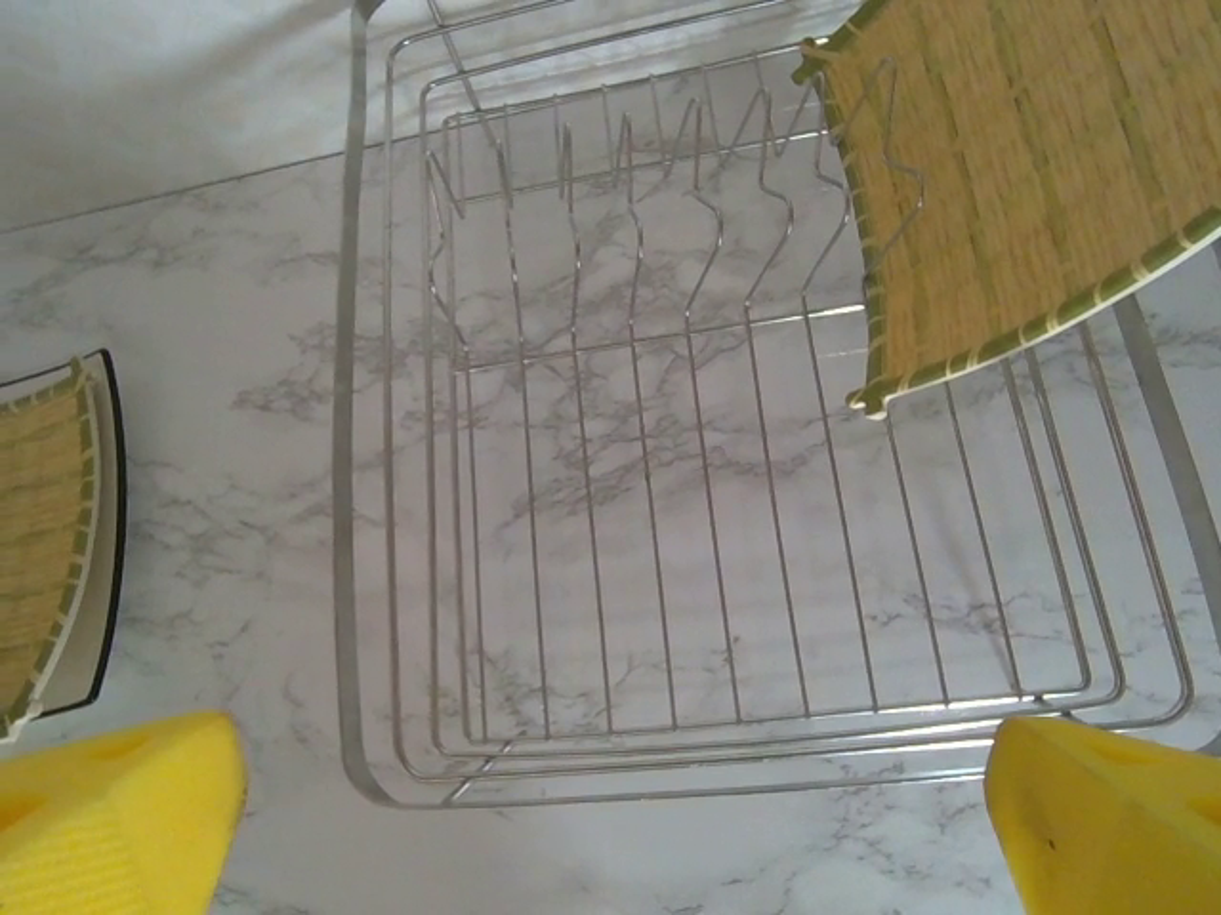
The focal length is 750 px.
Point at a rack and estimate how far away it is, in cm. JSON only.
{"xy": [680, 580], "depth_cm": 38.6}
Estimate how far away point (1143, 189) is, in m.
0.24
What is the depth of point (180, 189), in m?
0.52
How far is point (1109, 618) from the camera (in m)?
0.34
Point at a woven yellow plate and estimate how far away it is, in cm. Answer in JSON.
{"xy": [1057, 122], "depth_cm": 28.1}
